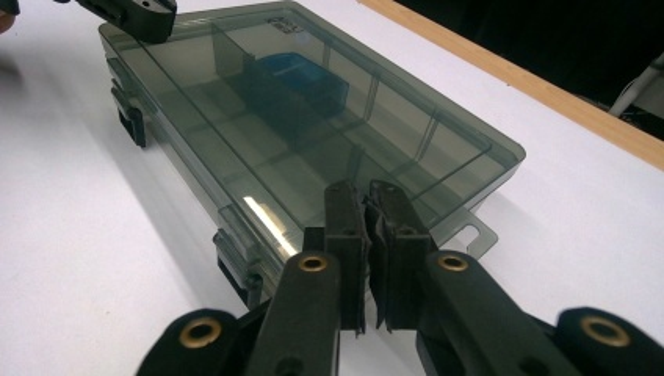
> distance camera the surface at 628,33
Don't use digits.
one thousand five hundred ten millimetres
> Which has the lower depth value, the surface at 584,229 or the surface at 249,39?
the surface at 584,229
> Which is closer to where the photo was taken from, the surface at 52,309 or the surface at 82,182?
the surface at 52,309
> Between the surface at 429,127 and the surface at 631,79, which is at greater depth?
the surface at 631,79
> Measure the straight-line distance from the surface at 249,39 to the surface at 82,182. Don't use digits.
one hundred thirty-nine millimetres
